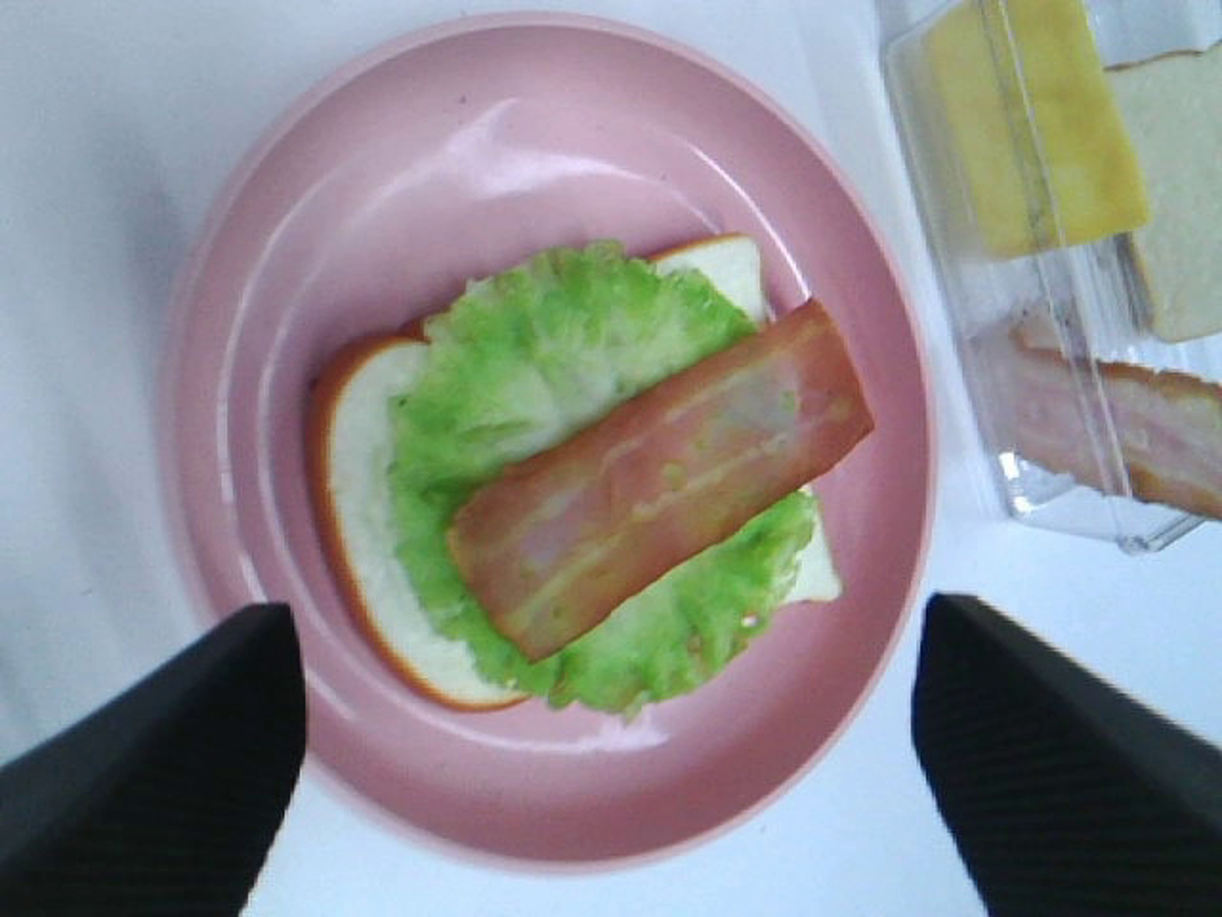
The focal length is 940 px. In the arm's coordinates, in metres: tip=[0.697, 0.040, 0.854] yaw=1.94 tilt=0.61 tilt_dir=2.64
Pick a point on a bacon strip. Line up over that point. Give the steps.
Bacon strip: at (587, 520)
Where the gripper would land: (380, 561)
Gap right in the picture ≈ 0.047 m
Gap up in the picture ≈ 0.008 m
Picture right, in the arm's axes = (cos(yaw), sin(yaw)) = (cos(1.94), sin(1.94)) = (-0.361, 0.933)
Picture up, in the arm's axes = (-sin(yaw), cos(yaw)) = (-0.933, -0.361)
Move = gap right · picture right + gap up · picture up = 0.047 · (-0.361, 0.933) + 0.008 · (-0.933, -0.361) = (-0.024, 0.041) m
New position = tip + move = (0.697, 0.040) + (-0.024, 0.041) = (0.673, 0.081) m
Distance to move = √((-0.024)² + 0.041²) = 0.048 m
Lined up already (within 0.02 m)? 0.048 ≥ 0.02, so no
